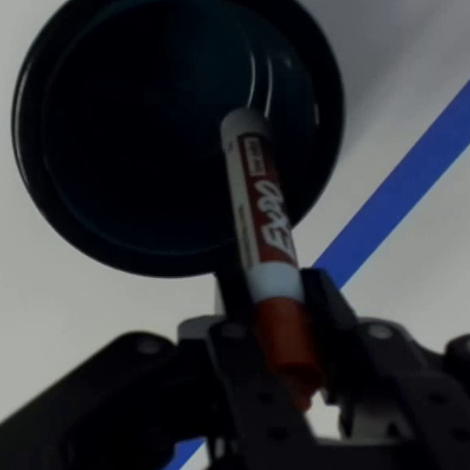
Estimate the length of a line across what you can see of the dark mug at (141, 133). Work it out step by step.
Physical span ≈ 10.2 cm
Edge pixels: (30, 197), (321, 31)
Span in pixels = √((321 − 30)² + (197 − 31)²) = 335 px
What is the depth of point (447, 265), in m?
0.33
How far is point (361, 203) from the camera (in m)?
0.30
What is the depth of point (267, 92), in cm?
24.0
